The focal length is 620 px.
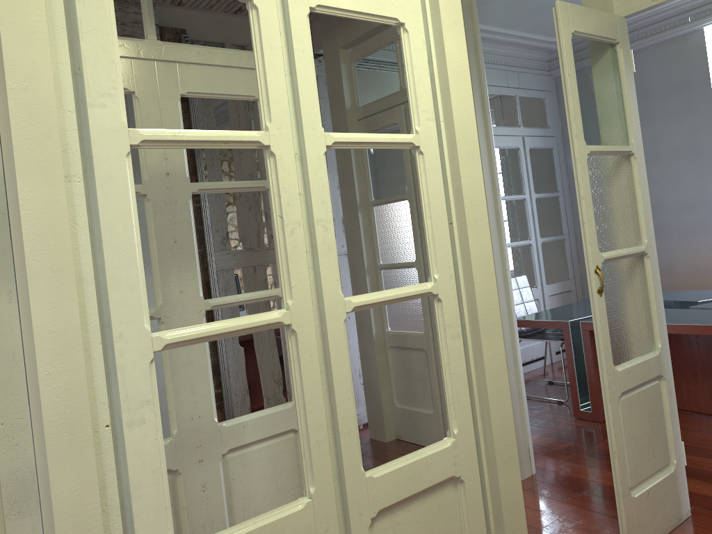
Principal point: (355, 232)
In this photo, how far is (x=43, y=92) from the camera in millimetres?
1163

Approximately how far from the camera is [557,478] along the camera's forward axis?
3.20m

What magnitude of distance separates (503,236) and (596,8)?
3.94 feet

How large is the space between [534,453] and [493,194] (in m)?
1.55

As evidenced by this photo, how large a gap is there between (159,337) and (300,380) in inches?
14.6

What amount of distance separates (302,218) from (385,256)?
257 centimetres

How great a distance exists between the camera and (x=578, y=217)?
6.19m

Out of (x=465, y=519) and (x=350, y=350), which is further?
(x=350, y=350)

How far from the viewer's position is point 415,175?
3.80 meters

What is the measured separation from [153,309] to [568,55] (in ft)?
5.99

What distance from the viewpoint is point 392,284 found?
4073mm

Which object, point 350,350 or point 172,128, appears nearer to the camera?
point 172,128

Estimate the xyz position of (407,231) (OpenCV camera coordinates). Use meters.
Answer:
(0.33, -0.01, 3.92)

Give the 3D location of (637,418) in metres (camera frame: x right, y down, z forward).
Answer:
(1.14, 0.75, 2.49)

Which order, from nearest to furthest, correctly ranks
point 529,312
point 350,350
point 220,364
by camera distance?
point 220,364 → point 350,350 → point 529,312

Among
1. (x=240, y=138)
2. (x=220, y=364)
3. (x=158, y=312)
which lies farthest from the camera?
(x=220, y=364)

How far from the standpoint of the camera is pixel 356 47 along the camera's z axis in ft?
13.6

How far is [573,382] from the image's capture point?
412cm

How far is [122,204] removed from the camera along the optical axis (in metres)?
1.27

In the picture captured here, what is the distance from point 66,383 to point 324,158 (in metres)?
0.80

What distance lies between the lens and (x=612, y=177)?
8.34 feet

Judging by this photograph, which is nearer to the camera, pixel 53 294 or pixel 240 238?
pixel 53 294

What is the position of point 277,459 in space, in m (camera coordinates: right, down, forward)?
(-0.31, 0.88, 2.40)
